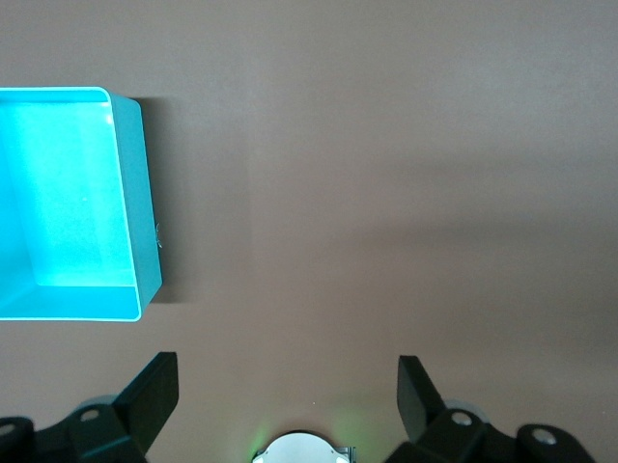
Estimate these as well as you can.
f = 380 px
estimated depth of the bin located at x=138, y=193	540 mm
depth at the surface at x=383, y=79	537 mm
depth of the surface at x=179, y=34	526 mm
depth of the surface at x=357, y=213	592 mm
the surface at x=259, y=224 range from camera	600 mm
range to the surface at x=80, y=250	621 mm
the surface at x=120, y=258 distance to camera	623 mm
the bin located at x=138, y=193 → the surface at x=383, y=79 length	391 mm
